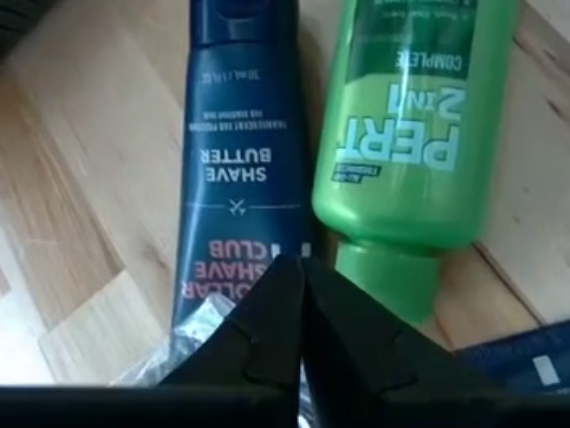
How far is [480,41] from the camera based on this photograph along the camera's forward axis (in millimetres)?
112

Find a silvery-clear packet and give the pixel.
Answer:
(192,348)

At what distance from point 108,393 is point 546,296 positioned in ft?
0.374

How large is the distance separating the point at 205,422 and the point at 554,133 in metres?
0.117

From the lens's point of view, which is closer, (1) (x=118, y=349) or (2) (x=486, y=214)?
(2) (x=486, y=214)

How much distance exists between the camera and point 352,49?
118 millimetres

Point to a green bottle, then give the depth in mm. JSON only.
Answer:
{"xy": [419, 81], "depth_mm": 112}

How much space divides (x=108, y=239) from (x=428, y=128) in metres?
0.105

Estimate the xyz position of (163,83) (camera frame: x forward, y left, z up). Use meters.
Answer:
(0.160, 0.038, 0.041)

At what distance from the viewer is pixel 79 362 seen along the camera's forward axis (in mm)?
166

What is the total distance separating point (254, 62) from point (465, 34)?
0.156 feet

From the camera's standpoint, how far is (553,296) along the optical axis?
12.3cm

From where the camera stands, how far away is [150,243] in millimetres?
159

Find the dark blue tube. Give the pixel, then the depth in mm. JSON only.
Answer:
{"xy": [234, 146], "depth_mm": 128}

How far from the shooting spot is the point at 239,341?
6.9cm

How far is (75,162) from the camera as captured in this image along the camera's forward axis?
0.171m

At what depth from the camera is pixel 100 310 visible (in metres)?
0.164

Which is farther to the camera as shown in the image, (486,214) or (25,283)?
(25,283)

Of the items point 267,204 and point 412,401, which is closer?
point 412,401

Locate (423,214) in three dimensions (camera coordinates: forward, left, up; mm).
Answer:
(113, -29, 0)
